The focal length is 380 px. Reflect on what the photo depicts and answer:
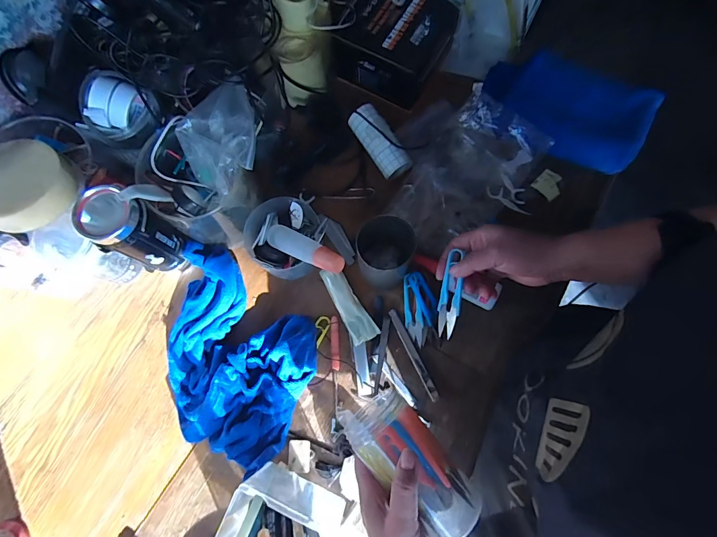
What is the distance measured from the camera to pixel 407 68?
0.507m

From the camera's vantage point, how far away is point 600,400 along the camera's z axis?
8.42 inches

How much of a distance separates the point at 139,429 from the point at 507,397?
17.51 inches

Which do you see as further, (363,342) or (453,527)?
(363,342)

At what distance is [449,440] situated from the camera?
460 mm

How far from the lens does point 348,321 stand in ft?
1.630

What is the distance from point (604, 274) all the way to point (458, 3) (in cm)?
41.5

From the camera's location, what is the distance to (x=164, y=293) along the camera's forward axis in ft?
1.736

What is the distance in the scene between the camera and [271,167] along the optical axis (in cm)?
53.9

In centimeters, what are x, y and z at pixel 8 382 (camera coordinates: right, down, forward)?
(-45.4, 14.8, 49.5)

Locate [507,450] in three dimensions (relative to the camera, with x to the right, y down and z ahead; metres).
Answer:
(0.140, 0.171, 0.358)

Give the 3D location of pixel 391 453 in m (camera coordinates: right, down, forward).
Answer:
(0.029, 0.160, 0.328)

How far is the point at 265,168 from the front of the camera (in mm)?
535

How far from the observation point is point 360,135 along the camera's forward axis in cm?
53.5

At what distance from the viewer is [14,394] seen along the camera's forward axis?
49.3 centimetres

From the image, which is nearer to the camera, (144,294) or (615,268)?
(615,268)

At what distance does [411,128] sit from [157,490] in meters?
0.582

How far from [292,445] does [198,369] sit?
0.150 metres

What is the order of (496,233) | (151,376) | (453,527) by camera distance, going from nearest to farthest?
(453,527)
(496,233)
(151,376)

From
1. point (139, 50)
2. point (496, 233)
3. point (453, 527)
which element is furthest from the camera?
point (139, 50)

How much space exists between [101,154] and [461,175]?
0.471 meters

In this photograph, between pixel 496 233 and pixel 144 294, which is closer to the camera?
pixel 496 233

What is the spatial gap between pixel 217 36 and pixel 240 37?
0.032 metres
